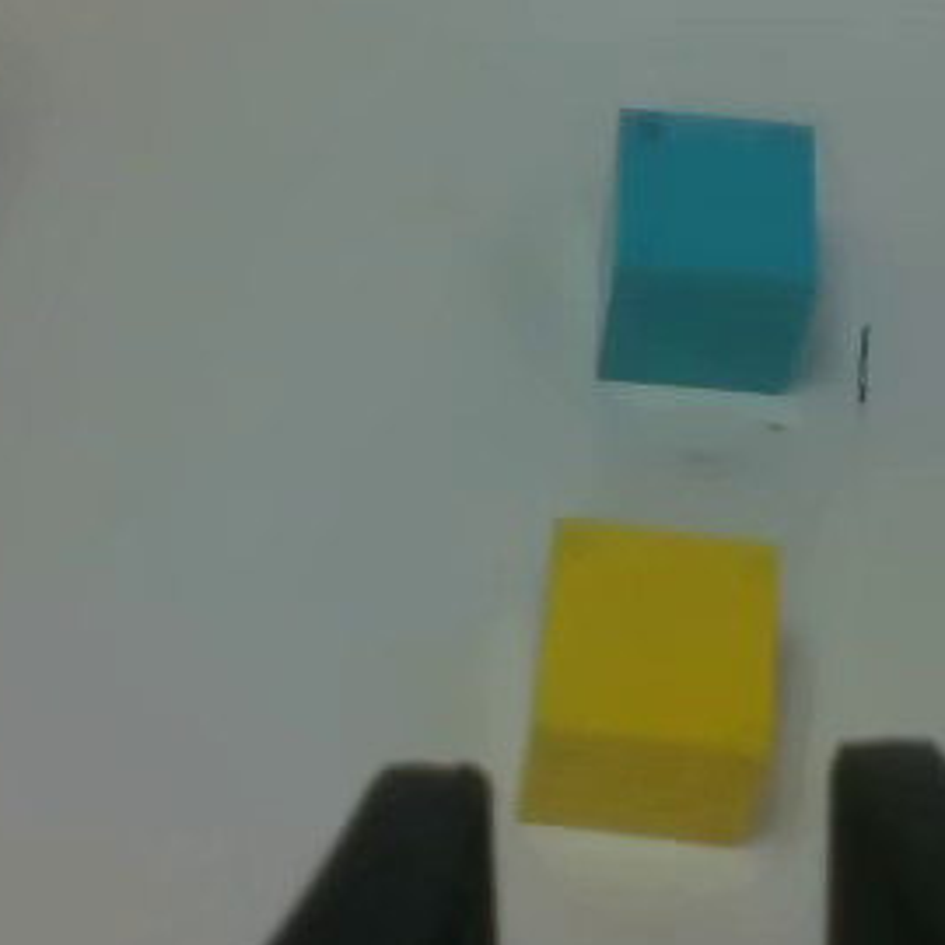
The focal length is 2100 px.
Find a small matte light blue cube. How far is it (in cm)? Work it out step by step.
Location: (715, 236)
Opposite edges: (702, 388), (726, 119)
Apparent size = sqrt((726 - 702)^2 + (388 - 119)^2) = 270 px
True size: about 5.5 cm
Distance = focal length * true size / apparent size = 2100 * 5.5 / 270 = 42.8 cm
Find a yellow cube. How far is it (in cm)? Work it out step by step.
Location: (659, 645)
Opposite edges: (638, 835), (678, 533)
Apparent size = sqrt((678 - 638)^2 + (835 - 533)^2) = 305 px
True size: about 5.3 cm
Distance = focal length * true size / apparent size = 2100 * 5.3 / 305 = 36.5 cm
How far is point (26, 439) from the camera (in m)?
0.415
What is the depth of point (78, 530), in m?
0.402
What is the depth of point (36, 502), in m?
0.406
